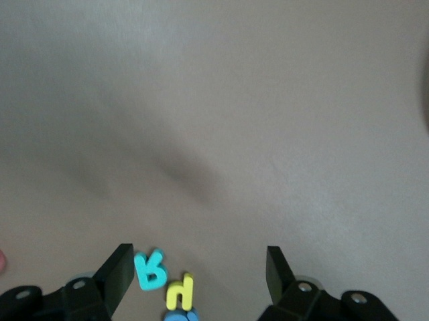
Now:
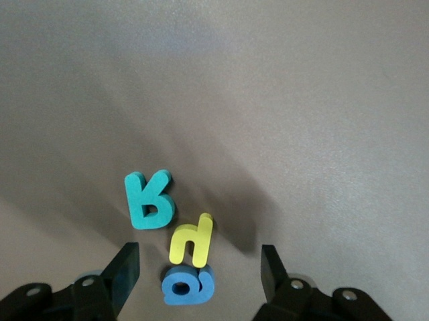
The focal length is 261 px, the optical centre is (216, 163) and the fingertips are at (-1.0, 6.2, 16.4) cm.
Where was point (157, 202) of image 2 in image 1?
[156, 271]
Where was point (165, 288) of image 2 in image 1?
out of view
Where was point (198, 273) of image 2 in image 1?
[186, 314]
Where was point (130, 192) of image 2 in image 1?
[138, 267]
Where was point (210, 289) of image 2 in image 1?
out of view
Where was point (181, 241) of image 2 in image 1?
[173, 293]
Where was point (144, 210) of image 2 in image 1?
[148, 277]
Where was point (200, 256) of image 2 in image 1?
[187, 302]
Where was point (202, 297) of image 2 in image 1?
out of view
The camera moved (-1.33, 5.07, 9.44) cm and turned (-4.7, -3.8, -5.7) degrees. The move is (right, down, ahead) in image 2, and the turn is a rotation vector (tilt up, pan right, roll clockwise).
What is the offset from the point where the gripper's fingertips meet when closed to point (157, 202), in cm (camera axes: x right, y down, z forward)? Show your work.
In image 1: (156, 271)
Lens distortion: small
With the camera's turn undone = (156, 271) rotated by (4.7, 3.8, 5.7) degrees = (167, 240)
Disparity in y = 240 - 202 = 38 px
Pixels from centre = 240 - 163 = 77 px
Depth = (focal length * move down - pixels from centre * move ahead) / disparity = (261 * 5.07 - 77 * 9.44) / 38 = (1323.27 - 726.88) / 38 = 596.39 / 38 = 15.7 cm
Right of the camera = (x - centre x) * depth / focal length = (157 - 216) * 15.7 / 261 = -3.5 cm
Down from the camera = (y - centre y) * depth / focal length = (202 - 163) * 15.7 / 261 = 2.3 cm
From the fingertips = (right, down, depth) - fingertips = (-3.5, 2.3, 15.7) - (-1.0, 6.2, 16.4) = (-2.5, -3.9, -0.7) cm
Between the fingers? no
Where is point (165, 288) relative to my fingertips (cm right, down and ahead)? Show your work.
In image 1: out of view, so can't triangulate
Depth by eye ~ 16.0 cm
Right of the camera ~ -3.2 cm
Down from the camera ~ 7.8 cm
From the fingertips = (right, down, depth) - fingertips = (-3.2, 7.8, 16.0) - (-1.0, 6.2, 16.4) = (-2.2, 1.6, -0.4) cm
Between the fingers? maybe
